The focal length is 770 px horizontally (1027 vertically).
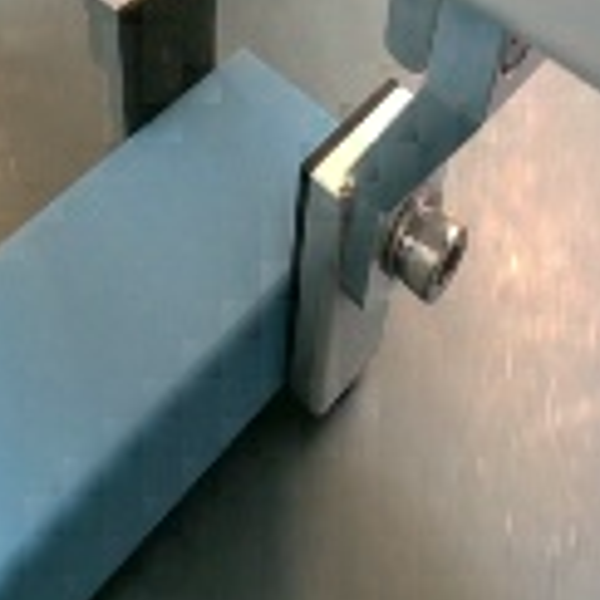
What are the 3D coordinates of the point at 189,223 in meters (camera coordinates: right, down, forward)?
(-0.020, -0.010, 0.140)

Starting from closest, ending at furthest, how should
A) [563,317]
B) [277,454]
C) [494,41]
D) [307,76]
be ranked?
[494,41] < [277,454] < [563,317] < [307,76]

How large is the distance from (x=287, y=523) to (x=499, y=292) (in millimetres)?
61

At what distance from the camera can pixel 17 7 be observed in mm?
199

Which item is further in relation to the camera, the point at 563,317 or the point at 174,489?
the point at 563,317

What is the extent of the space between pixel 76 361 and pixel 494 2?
0.252ft

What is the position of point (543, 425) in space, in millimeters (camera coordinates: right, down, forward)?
(45, 18, 148)

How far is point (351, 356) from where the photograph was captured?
14.2 centimetres

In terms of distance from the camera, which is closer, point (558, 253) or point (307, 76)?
point (558, 253)

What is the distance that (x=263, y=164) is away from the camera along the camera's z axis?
150 mm

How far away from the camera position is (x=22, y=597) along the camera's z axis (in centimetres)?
10.9

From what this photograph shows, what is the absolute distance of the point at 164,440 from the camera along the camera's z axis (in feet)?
0.41

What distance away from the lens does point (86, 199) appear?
141mm

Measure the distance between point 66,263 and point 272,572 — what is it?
5.4cm

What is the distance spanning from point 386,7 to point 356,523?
0.388 feet

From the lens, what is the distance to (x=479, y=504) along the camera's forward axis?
13.7 centimetres

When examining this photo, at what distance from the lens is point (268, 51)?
199 mm

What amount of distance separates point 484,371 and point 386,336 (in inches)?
0.76

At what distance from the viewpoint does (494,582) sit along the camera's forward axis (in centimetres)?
13.0

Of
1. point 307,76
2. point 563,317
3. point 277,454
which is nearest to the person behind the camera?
point 277,454

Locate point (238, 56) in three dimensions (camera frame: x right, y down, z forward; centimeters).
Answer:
(-1.3, -3.8, 16.7)

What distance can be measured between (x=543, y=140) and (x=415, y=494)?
0.274ft
